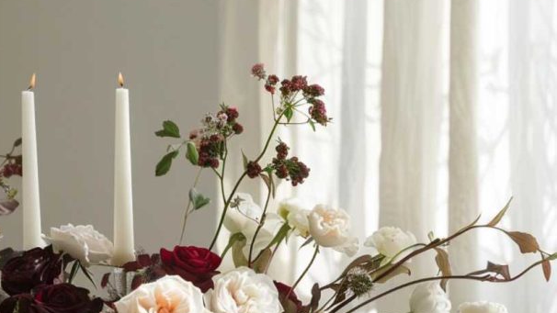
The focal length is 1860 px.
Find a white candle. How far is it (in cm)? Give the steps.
Location: (122, 184)
Edge pixels: (120, 72), (122, 264)
Apparent span = sqrt((122 - 120)**2 + (264 - 72)**2) = 192 px
Real span ~ 23.0 cm
Depth = focal length * real span / apparent span = 1860 * 23.0 / 192 = 222.8 cm
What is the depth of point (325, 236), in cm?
226.7
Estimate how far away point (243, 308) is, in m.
2.127
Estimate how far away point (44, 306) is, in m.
2.112
